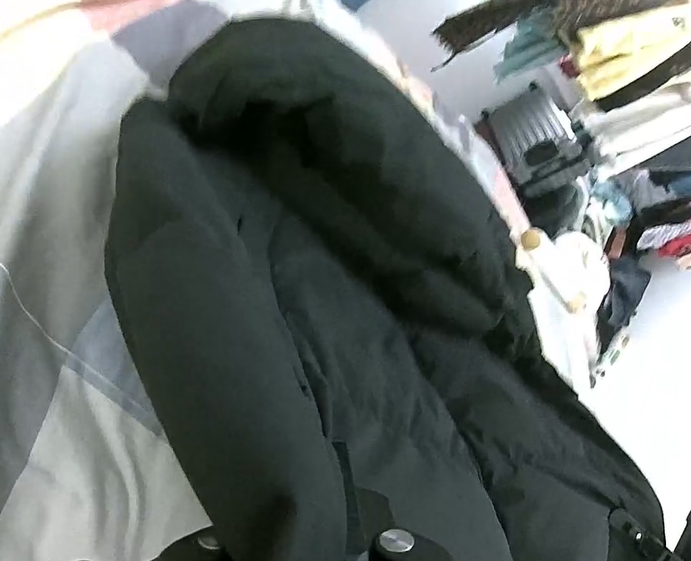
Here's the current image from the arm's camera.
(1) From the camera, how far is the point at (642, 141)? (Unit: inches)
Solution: about 52.5 inches
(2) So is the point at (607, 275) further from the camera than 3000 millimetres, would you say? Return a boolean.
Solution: false
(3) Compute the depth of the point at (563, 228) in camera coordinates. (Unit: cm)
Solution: about 210.3 centimetres
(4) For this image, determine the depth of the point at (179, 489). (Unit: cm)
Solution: about 20.3 centimetres
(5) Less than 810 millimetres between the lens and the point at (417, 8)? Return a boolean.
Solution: false
